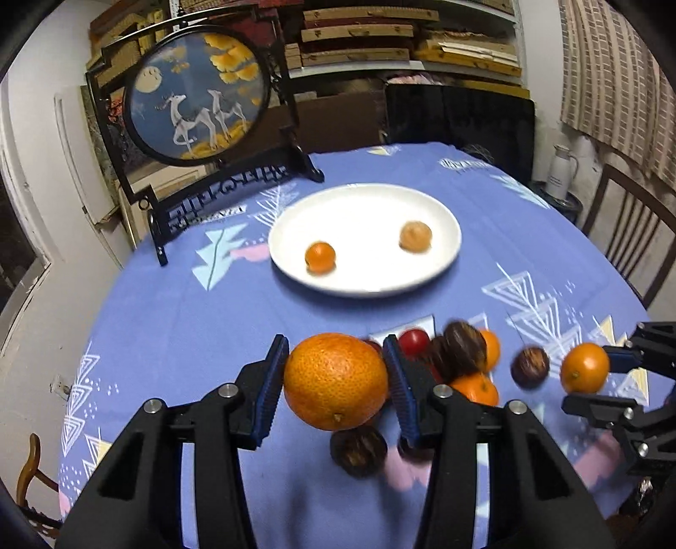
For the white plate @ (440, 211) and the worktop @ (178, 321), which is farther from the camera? The white plate.
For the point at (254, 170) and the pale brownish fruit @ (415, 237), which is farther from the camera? The point at (254, 170).
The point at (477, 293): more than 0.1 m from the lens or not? Yes.
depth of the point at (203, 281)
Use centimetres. 34.6 cm.
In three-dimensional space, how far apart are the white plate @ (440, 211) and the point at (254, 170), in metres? 0.396 m.
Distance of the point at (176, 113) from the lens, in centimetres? 34.8 cm.
